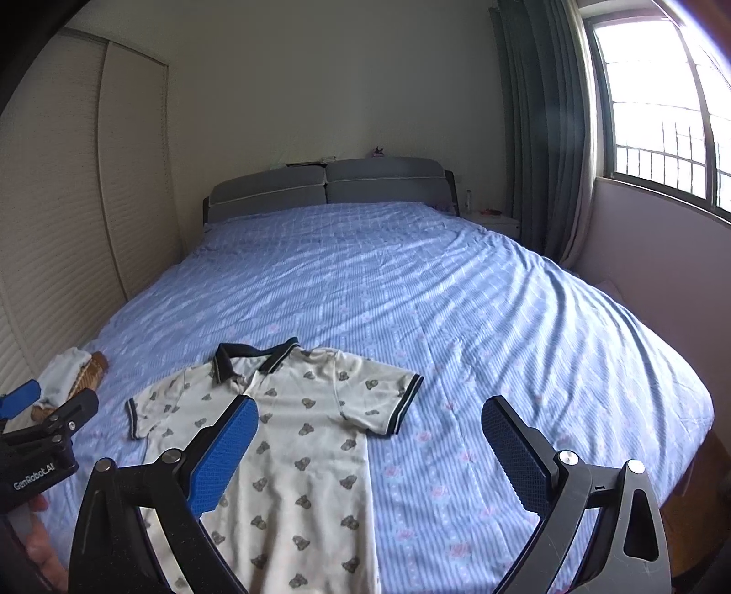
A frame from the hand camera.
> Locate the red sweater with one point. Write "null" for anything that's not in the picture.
null
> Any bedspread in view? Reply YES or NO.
YES
